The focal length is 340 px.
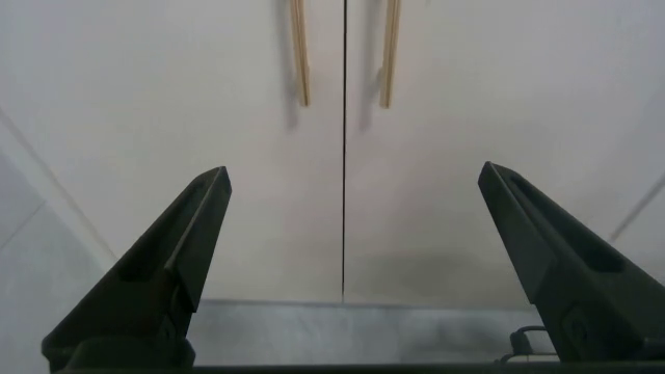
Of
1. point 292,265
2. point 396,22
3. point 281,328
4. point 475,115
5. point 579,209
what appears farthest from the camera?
point 281,328

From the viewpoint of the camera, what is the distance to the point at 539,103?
35.1cm

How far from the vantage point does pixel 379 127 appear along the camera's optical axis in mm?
374

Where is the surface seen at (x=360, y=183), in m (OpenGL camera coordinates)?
(0.037, 0.008, -0.435)

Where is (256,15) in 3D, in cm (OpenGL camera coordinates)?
(-6.5, 15.2, -29.3)

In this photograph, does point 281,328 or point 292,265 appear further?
point 281,328

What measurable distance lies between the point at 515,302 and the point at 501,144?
42.2 cm

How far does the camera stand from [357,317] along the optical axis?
796 millimetres

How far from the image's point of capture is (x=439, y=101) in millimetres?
351

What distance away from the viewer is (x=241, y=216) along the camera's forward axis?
482mm

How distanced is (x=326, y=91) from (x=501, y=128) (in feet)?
0.649

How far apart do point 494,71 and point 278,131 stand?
229mm

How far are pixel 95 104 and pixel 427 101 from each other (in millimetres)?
350

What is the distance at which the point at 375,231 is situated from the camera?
0.505 meters

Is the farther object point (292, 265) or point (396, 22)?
point (292, 265)

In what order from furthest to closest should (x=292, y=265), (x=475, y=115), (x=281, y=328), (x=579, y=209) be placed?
(x=281, y=328)
(x=292, y=265)
(x=579, y=209)
(x=475, y=115)

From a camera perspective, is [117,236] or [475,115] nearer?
[475,115]

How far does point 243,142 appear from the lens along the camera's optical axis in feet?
1.281

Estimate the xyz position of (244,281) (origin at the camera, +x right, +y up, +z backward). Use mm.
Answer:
(-154, -164, -606)

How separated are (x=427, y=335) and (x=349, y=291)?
26.1cm

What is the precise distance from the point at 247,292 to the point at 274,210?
0.801 ft

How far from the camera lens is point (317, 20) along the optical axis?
29.6cm

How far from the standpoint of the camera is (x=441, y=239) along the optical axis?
0.518 m
